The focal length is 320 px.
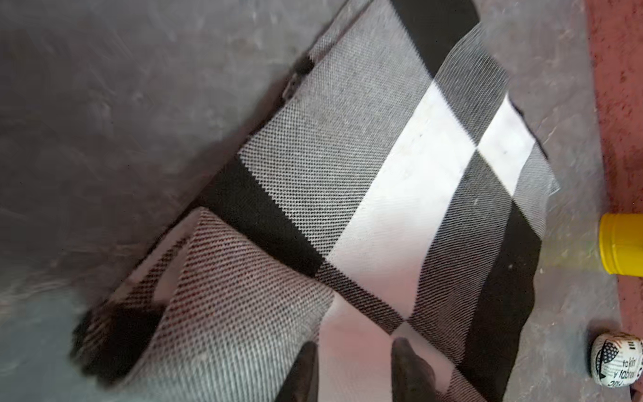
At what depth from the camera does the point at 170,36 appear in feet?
0.533

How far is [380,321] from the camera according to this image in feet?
0.705

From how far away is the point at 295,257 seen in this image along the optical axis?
0.619 ft

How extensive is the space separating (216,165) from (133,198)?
0.127 feet

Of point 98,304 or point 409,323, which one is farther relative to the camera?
point 409,323

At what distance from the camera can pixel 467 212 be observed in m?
0.272

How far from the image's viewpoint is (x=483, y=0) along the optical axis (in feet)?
1.033

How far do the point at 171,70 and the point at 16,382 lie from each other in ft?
0.433

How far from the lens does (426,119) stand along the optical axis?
9.87 inches

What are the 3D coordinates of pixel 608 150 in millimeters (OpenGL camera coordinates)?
(539, 87, -534)

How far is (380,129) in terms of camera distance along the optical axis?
0.226 meters

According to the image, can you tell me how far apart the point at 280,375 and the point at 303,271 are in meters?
0.058

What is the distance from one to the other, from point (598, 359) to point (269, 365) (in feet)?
1.596

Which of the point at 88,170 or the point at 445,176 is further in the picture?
the point at 445,176

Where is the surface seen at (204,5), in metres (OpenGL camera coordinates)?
(-0.062, 0.098, -0.171)

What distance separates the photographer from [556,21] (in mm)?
418

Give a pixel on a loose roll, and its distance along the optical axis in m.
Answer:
(619,361), 0.392 m

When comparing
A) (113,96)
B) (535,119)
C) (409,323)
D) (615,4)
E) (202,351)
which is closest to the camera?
(202,351)
